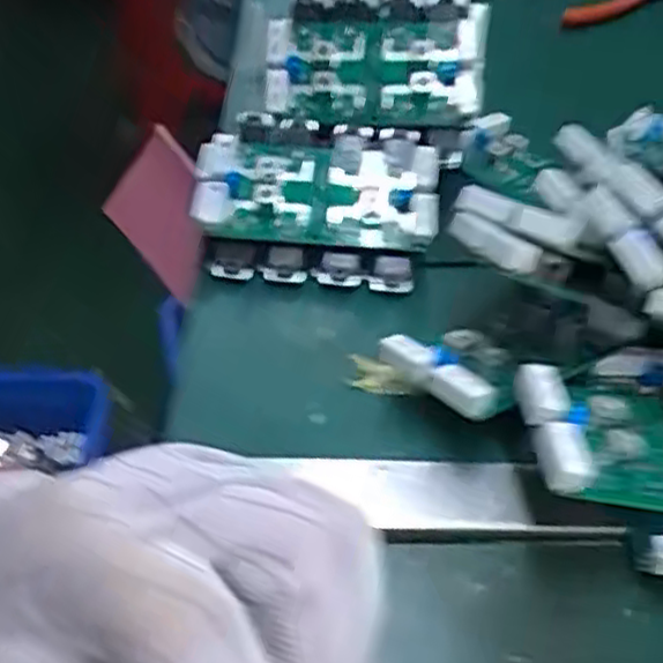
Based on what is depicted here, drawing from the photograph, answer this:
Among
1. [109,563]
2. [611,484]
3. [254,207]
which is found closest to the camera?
[109,563]

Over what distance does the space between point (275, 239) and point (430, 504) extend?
150 millimetres

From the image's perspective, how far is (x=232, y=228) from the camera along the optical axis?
392mm

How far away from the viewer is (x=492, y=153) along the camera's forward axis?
0.482 meters

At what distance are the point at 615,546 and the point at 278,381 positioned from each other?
6.08 inches

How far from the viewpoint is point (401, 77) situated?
1.417 ft

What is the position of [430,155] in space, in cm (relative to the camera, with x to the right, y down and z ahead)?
(4.8, -8.6, 40.2)

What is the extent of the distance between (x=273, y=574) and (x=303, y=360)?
20.1 cm

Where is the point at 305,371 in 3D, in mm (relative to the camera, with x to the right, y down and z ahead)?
(-11, 17, 361)

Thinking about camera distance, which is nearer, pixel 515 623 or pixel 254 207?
pixel 515 623

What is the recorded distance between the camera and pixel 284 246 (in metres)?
0.391

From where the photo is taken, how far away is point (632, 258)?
320mm

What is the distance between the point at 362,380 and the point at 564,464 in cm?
10.2

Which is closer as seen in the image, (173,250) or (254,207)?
(254,207)

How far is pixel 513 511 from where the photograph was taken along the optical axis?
301 mm

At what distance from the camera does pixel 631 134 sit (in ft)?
1.436

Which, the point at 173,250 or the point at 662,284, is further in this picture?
the point at 173,250

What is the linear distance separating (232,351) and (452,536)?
0.141 meters

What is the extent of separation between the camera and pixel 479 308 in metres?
0.380

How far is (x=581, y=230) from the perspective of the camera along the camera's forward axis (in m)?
0.329

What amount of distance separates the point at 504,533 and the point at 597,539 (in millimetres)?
34

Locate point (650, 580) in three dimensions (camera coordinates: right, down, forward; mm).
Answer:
(107, 84, 281)

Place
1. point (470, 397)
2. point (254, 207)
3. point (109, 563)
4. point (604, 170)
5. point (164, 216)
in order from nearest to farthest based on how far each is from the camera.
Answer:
point (109, 563), point (470, 397), point (604, 170), point (254, 207), point (164, 216)
